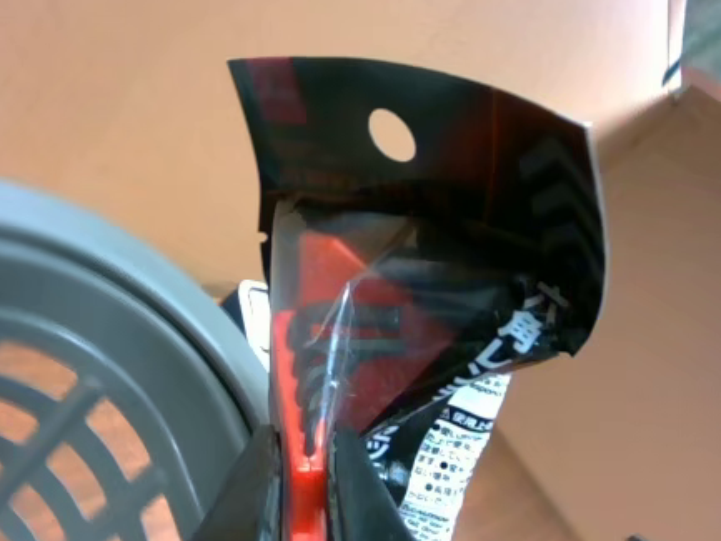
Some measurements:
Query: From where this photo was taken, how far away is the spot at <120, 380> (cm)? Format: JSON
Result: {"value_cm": 17.0}
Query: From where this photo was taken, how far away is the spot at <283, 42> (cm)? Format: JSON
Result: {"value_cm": 49.8}
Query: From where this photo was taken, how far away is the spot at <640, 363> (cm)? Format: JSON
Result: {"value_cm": 115.4}
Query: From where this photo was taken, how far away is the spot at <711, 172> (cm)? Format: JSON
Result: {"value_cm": 115.1}
